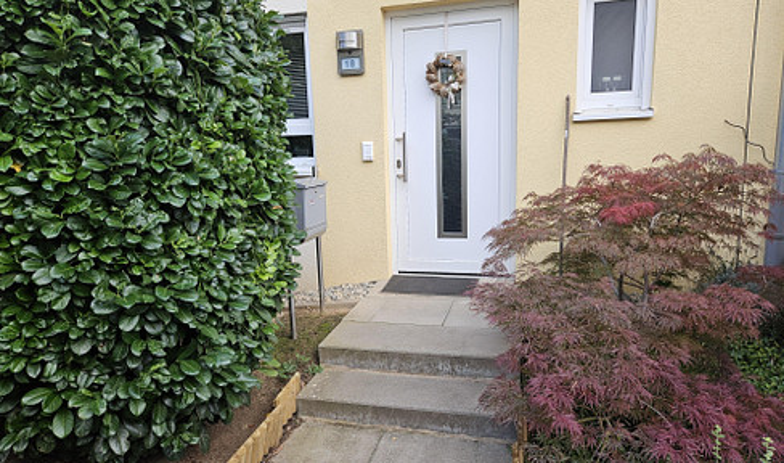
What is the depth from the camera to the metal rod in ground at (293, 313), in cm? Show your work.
Edge pixels: (291, 293), (293, 339)
Real span across the line of sight ≈ 33.7 cm
Span in pixels = sqrt((293 - 291)^2 + (339 - 293)^2) = 46 px
Focal length ≈ 500 px
Depth = focal length * real span / span in pixels = 500 * 33.7 / 46 = 366.3 cm
